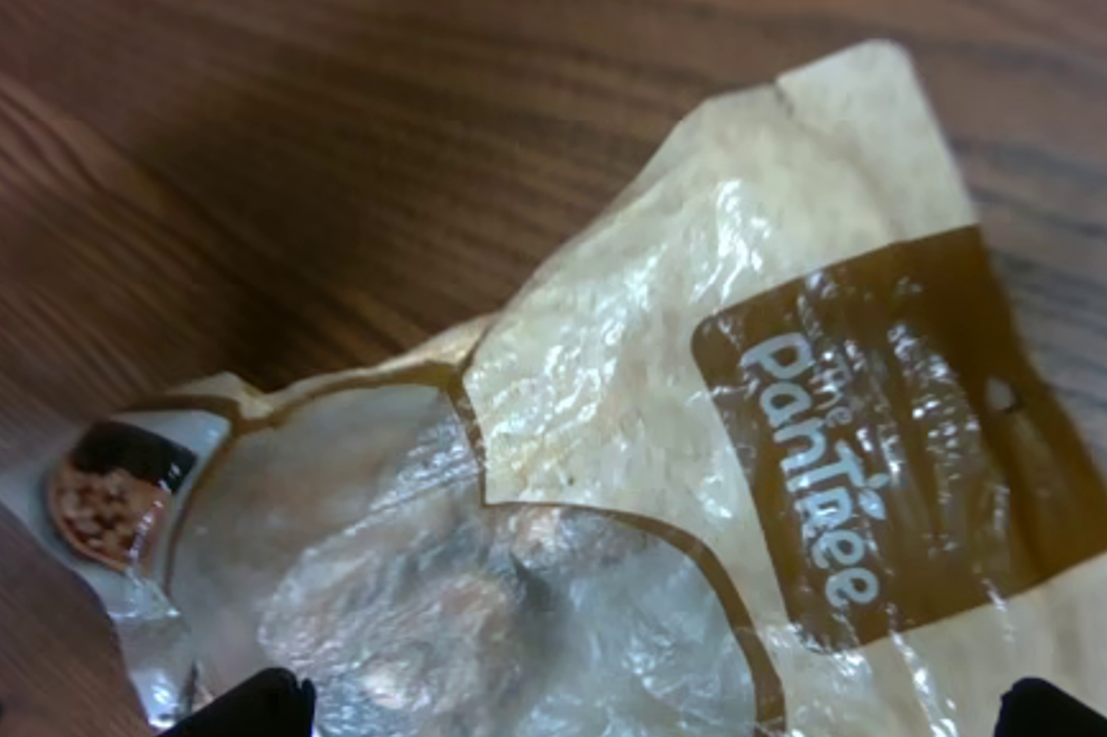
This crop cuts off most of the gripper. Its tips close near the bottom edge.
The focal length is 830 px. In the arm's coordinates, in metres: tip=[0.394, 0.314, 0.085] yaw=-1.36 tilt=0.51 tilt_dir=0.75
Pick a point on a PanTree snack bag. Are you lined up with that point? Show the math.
PanTree snack bag: at (663, 548)
Where the gripper would land: (773, 595)
Gap right in the picture: about -0.022 m
Gap up in the picture: about 0.008 m
Picture right, in the arm's axes = (cos(yaw), sin(yaw)) = (cos(-1.36), sin(-1.36)) = (0.209, -0.978)
Picture up, in the arm's axes = (-sin(yaw), cos(yaw)) = (0.978, 0.209)
Move = gap right * picture right + gap up * picture up = -0.022 * (0.209, -0.978) + 0.008 * (0.978, 0.209) = (0.003, 0.023) m
Goal = tip + move = (0.394, 0.314) + (0.003, 0.023) = (0.397, 0.337) m
Distance to move = sqrt(0.003^2 + 0.023^2) = 0.023 m
Lined up (within 0.02 m)? 0.023 >= 0.02, so no
